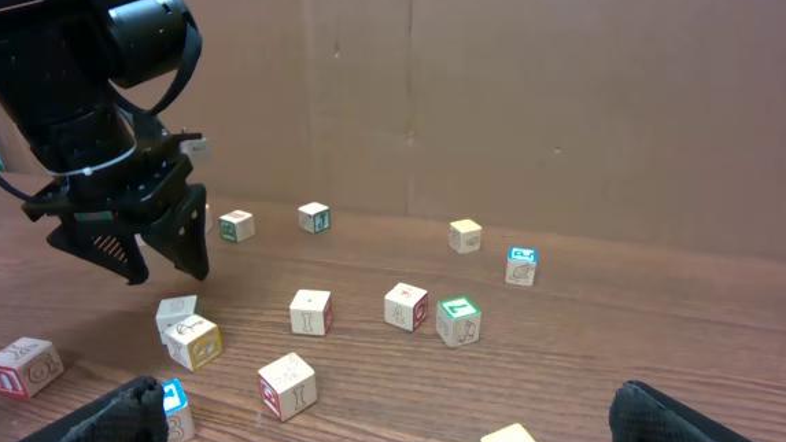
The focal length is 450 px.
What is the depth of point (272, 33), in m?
0.591
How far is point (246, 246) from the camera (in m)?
0.557
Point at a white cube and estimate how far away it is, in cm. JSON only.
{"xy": [288, 389], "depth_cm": 30.7}
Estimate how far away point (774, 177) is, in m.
0.503
